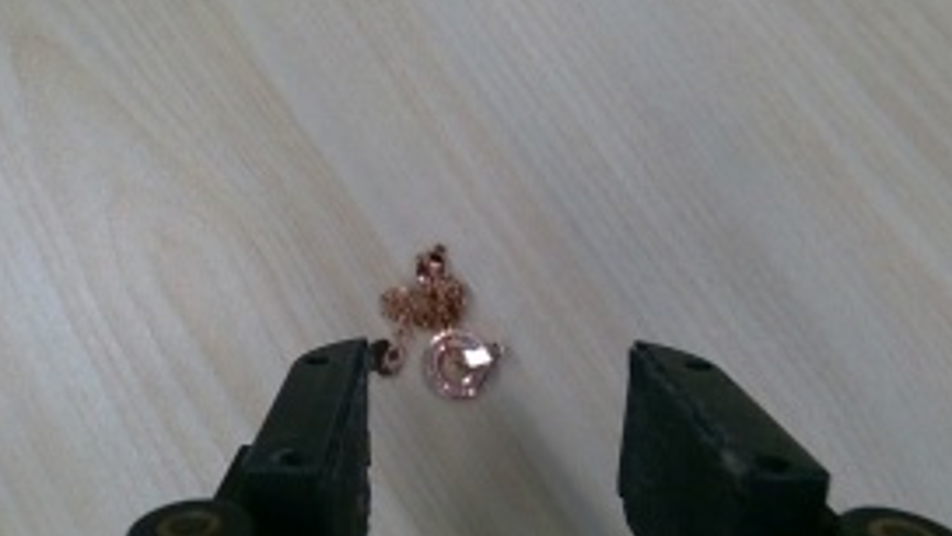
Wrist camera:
- Guess how far the round pendant near [463, 359] is from the lens. Use m.
= 0.142
- Width across the round pendant near [463, 359], please. Use m.
= 0.012
